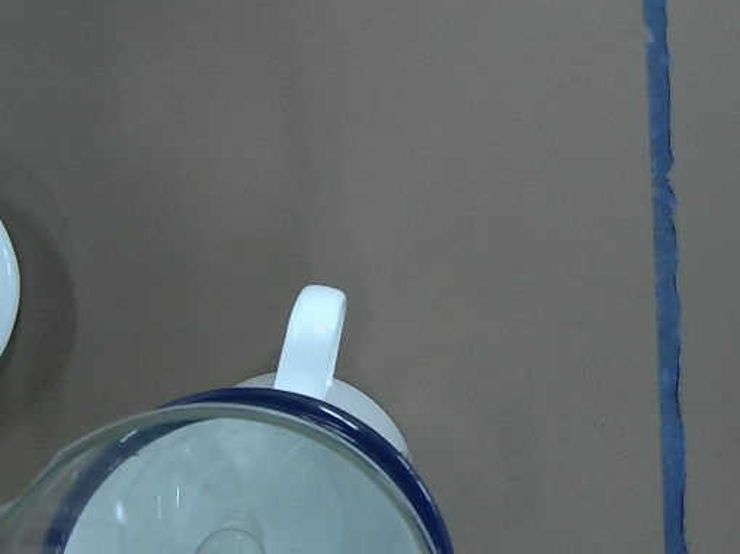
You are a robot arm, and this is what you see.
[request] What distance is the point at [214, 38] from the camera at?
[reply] approx. 28.1 cm
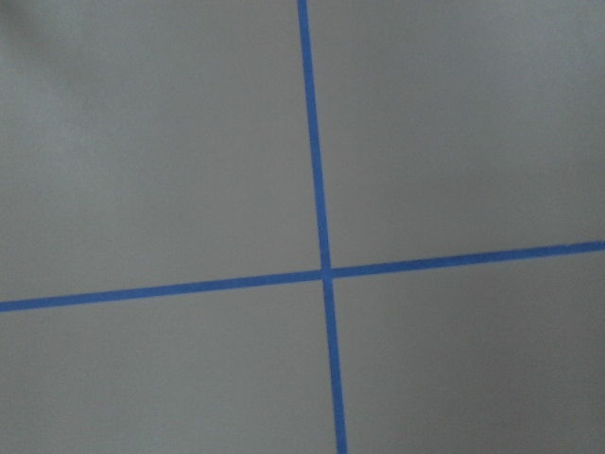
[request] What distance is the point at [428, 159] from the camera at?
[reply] approx. 44.0 cm
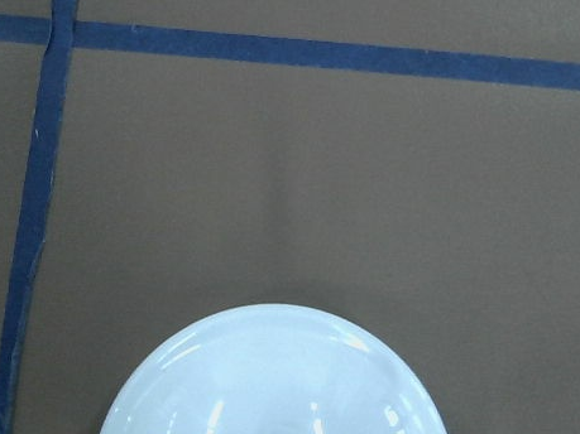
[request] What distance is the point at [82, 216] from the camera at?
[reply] approx. 19.8 cm
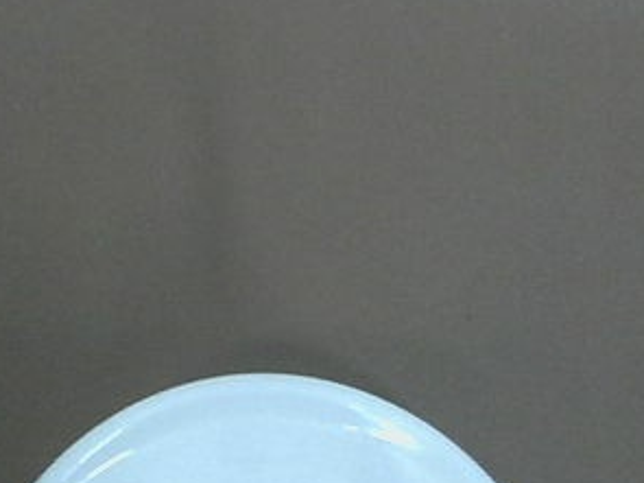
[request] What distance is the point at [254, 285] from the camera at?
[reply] approx. 20.4 cm
